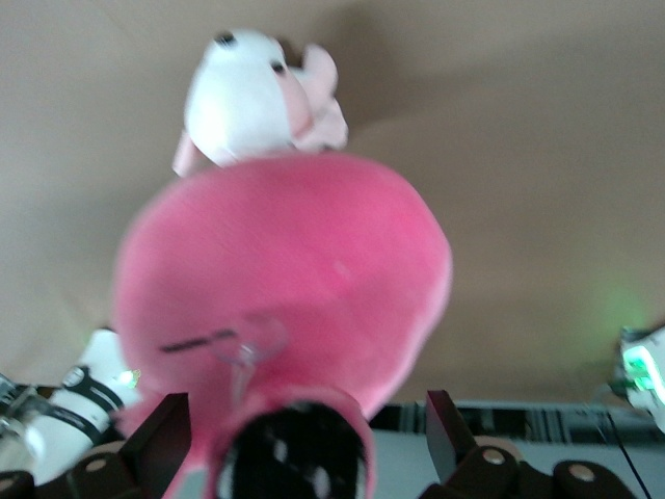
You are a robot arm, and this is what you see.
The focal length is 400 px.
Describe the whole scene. Seen from a low angle, a large, bright pink plush object fills the middle of the view, with a smaller white and pale pink stuffed animal above it. Dark gripper jaws reach in from the bottom left and bottom right. Behind them are a plain beige-grey surface and white equipment with green lights at both sides.
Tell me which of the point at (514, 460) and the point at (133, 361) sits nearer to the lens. The point at (514, 460) is closer to the camera.
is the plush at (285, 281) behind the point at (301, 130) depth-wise No
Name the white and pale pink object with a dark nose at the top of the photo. A stuffed animal
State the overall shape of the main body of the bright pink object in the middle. Rounded, like a blob
